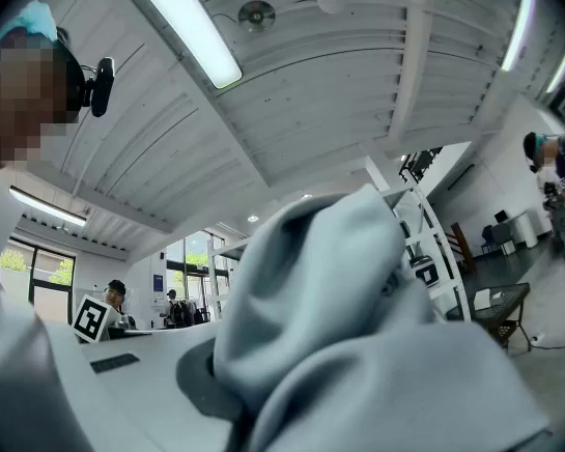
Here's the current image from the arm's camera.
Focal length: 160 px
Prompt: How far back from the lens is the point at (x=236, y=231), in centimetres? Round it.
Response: The point at (x=236, y=231) sits about 582 cm away.

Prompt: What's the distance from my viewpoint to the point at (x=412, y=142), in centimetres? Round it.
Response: Looks like 174 cm.

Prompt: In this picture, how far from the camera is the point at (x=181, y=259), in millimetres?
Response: 4729 mm.

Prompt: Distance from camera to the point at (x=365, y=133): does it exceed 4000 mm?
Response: no

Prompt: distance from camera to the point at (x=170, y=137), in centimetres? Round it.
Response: Depth: 125 cm.

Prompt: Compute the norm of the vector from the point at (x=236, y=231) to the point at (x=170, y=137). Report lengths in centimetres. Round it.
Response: Around 474 cm, point to point.

